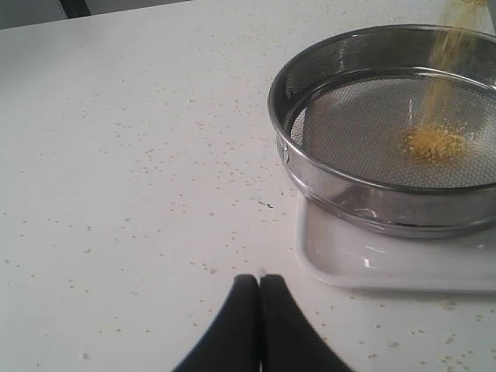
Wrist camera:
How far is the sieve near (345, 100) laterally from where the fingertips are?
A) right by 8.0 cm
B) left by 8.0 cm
A
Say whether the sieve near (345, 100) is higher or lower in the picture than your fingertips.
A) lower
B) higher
B
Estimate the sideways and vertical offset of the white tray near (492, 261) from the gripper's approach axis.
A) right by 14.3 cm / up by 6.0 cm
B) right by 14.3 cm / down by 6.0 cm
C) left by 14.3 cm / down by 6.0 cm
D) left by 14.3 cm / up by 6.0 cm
B
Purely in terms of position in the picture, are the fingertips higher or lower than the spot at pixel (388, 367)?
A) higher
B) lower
A
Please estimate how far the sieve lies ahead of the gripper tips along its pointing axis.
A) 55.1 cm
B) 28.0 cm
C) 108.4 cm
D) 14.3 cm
B
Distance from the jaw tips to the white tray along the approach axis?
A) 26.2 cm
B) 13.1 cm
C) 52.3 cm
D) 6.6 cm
B
